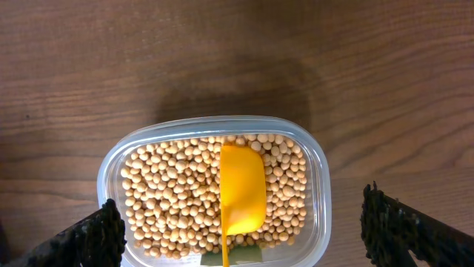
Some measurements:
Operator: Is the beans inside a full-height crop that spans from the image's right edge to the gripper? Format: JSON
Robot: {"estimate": "no"}
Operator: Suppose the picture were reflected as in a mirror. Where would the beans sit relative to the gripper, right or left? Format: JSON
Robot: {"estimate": "right"}
